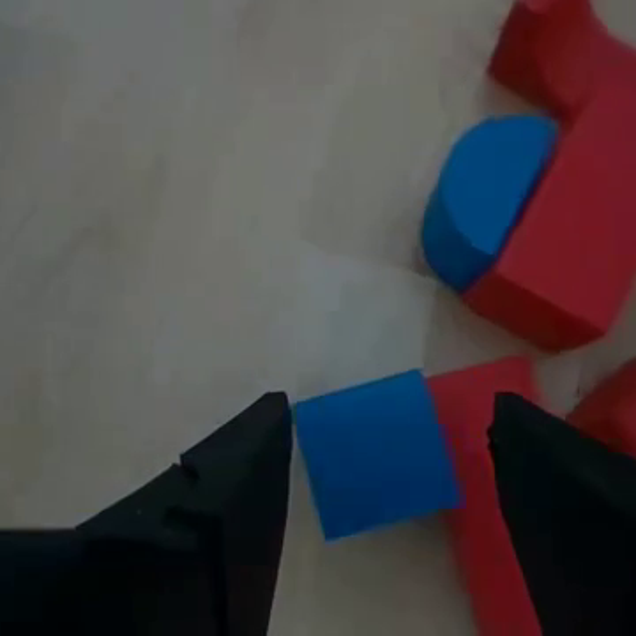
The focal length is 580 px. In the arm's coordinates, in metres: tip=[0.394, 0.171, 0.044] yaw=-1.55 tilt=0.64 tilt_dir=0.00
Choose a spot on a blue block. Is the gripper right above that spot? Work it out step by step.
Blue block: pixel (375, 453)
Spot straight below the gripper: (375, 426)
Offset right in the image ≈ 0.000 m
Offset up in the image ≈ -0.006 m
Image right, in the arm's axes = (cos(yaw), sin(yaw)) = (cos(-1.55), sin(-1.55)) = (0.021, -1.000)
Image up, in the arm's axes = (-sin(yaw), cos(yaw)) = (1.000, 0.021)
Move = offset right × image right + offset up × image up = 0.000 × (0.021, -1.000) + (-0.006) × (1.000, 0.021) = (-0.006, 0.000) m
Target = tip + move = (0.394, 0.171) + (-0.006, 0.000) = (0.388, 0.171) m
Distance to move = √((-0.006)² + 0.000²) = 0.006 m
Lined up (within 0.02 m)? 0.006 < 0.02, so yes
